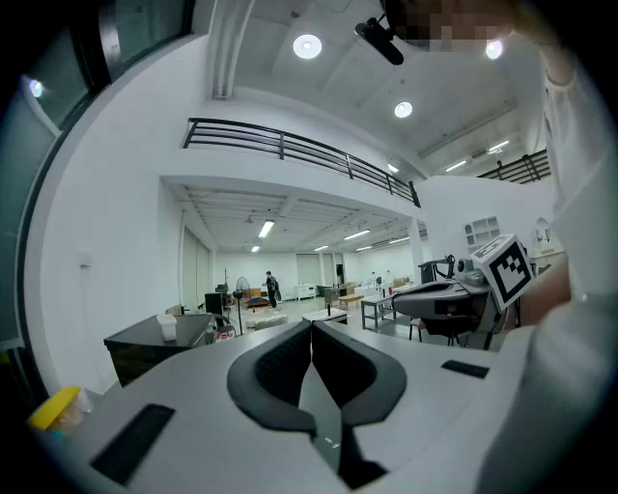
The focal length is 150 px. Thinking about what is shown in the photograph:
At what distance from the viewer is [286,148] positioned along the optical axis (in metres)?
2.332

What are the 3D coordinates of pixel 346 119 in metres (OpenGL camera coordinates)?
(1.039, 3.536, -3.139)

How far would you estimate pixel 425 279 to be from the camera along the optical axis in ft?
9.631

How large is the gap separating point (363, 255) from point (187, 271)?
6.695 m

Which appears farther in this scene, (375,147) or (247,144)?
(375,147)

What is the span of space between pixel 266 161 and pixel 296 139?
1.131 m

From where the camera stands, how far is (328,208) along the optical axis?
3.372 metres

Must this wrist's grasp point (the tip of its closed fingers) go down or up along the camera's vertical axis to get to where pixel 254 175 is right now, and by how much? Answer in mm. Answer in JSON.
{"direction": "up", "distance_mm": 1064}

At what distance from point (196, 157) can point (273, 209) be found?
1935mm

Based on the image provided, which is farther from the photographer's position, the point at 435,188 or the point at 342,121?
the point at 435,188

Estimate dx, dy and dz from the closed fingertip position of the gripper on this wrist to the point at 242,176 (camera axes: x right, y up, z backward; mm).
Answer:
(-897, 1024, -1642)

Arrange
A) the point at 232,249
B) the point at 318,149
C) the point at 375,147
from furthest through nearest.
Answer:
the point at 232,249, the point at 375,147, the point at 318,149

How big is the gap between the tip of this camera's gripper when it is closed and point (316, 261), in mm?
6576

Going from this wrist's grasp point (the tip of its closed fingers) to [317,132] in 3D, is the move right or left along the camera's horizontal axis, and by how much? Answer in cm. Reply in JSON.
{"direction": "right", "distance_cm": 20.4}

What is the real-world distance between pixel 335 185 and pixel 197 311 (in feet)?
15.711

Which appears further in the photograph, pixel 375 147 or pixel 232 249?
pixel 232 249

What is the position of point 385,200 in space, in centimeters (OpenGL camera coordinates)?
(185.4, 113.3, -313.7)

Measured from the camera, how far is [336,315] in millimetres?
2020

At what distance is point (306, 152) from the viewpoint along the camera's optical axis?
249.8 cm

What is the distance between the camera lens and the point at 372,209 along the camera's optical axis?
122.35 inches

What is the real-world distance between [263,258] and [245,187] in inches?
188.82

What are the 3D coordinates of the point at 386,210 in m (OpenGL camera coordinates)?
(1.894, 0.886, -3.195)

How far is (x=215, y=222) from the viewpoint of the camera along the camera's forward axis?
353.7 cm

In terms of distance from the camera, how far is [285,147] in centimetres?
234.6

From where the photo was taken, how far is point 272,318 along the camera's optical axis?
11.276 ft

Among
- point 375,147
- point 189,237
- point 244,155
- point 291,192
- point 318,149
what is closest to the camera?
point 244,155

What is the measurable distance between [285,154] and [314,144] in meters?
0.822
